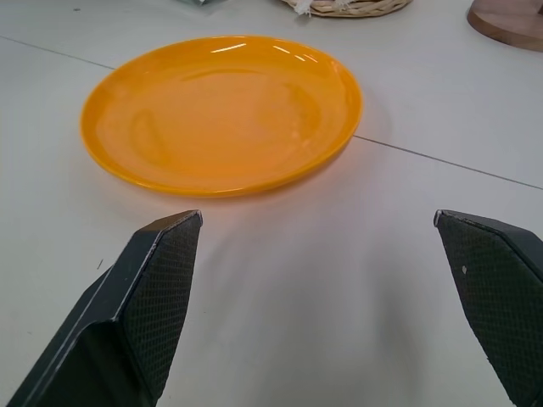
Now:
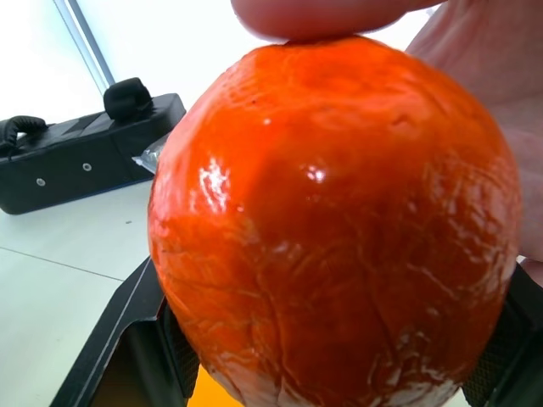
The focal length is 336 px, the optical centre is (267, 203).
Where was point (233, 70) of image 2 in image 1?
out of view
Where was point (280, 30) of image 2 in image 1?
out of view
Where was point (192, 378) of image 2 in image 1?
on the gripper
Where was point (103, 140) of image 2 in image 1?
out of view
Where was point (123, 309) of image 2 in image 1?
on the gripper
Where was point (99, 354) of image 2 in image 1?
on the gripper
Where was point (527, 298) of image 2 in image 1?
on the gripper
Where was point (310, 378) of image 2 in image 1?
out of view
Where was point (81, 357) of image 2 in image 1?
on the gripper
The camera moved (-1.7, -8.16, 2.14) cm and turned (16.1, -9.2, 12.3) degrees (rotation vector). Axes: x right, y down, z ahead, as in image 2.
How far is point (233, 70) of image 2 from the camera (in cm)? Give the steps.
In image 1: out of view, so can't triangulate
Depth by eye ≈ 6.0 cm
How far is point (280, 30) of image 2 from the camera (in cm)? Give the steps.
In image 1: out of view, so can't triangulate
Depth by eye ≈ 5.9 cm
